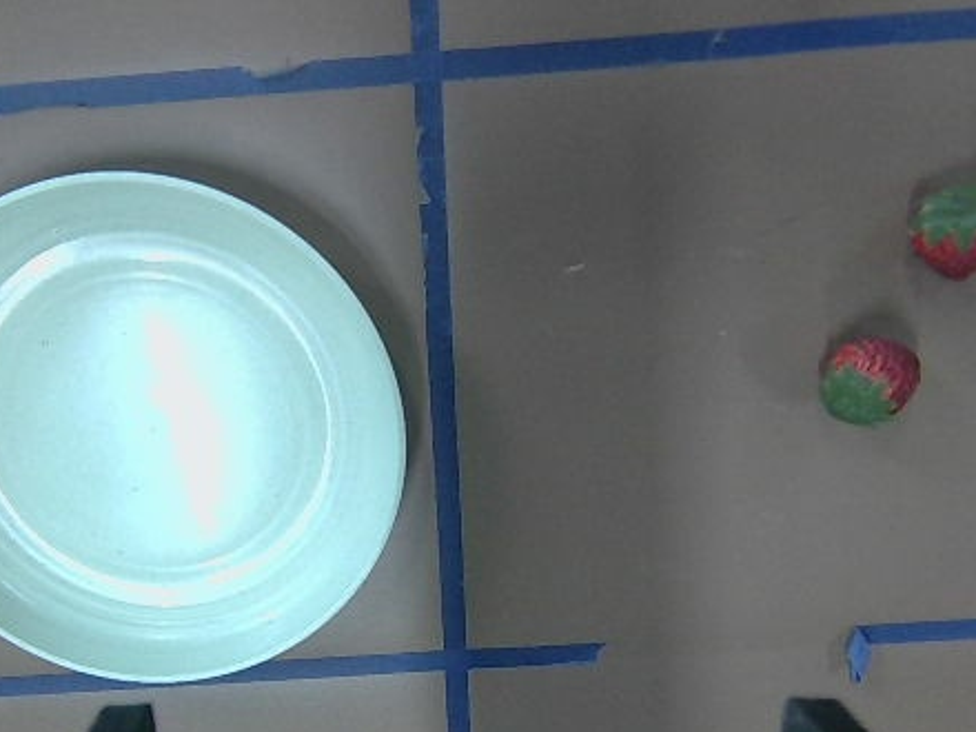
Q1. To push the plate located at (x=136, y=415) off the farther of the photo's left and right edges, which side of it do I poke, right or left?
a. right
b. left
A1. b

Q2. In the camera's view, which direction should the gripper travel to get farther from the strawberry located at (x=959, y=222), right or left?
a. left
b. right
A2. a

